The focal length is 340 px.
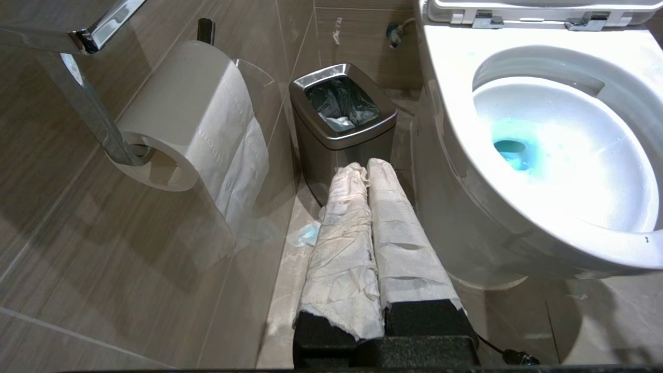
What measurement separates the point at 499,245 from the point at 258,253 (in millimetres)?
451

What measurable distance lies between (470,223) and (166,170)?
0.54 meters

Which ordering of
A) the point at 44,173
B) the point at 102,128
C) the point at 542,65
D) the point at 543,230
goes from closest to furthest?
1. the point at 102,128
2. the point at 44,173
3. the point at 543,230
4. the point at 542,65

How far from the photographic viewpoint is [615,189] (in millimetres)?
508

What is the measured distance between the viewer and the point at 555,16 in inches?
22.86

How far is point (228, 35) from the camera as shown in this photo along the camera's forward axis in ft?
1.49

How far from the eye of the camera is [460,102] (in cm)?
51.8

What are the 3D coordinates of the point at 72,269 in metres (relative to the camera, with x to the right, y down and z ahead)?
(-0.192, 0.062, 0.243)

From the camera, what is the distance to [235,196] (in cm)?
29.8

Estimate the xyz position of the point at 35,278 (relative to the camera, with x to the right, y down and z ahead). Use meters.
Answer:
(-0.196, 0.062, 0.216)

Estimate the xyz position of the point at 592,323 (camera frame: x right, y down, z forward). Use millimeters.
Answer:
(612, 307, 702)

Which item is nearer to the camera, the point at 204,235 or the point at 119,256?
the point at 119,256

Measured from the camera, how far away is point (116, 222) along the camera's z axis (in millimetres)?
282

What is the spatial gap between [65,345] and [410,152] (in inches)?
37.31

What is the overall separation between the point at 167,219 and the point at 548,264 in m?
0.52

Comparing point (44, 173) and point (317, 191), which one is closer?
point (44, 173)

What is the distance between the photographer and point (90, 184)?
0.832 feet

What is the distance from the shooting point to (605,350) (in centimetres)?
66.7

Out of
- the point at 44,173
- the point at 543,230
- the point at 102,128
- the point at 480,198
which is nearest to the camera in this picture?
the point at 102,128

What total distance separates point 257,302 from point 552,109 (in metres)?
0.71

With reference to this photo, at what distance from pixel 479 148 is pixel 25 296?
1.648 ft

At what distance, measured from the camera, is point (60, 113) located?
22.6 centimetres

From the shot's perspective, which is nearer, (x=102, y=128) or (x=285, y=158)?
(x=102, y=128)
